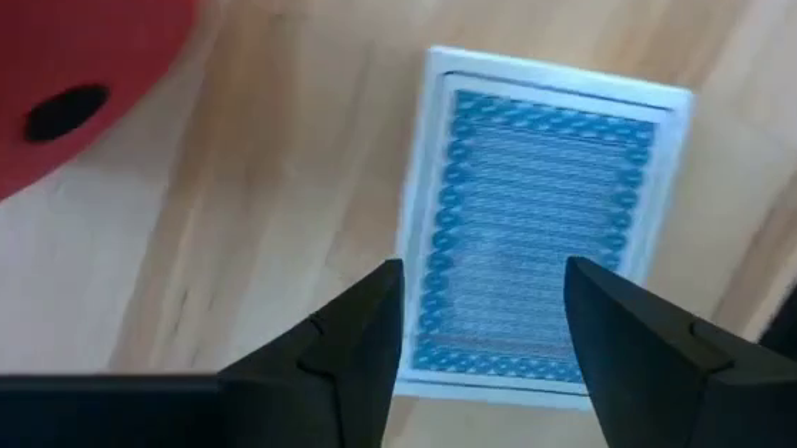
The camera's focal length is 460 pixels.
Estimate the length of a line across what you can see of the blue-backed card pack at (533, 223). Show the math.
Actual span ≈ 9.5 cm
Endpoints: (502, 401), (562, 67)
Apparent span = √((562 - 502)² + (401 - 67)²) = 339 px
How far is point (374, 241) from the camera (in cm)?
13.5
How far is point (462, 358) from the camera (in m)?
0.129
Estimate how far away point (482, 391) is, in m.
0.134
